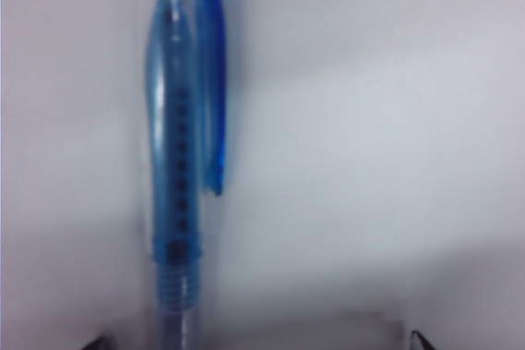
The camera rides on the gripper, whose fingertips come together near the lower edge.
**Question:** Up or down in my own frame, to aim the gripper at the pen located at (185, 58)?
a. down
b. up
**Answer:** b

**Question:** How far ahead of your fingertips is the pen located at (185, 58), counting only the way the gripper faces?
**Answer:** 1.8 cm

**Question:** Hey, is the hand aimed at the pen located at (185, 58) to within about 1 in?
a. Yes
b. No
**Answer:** b

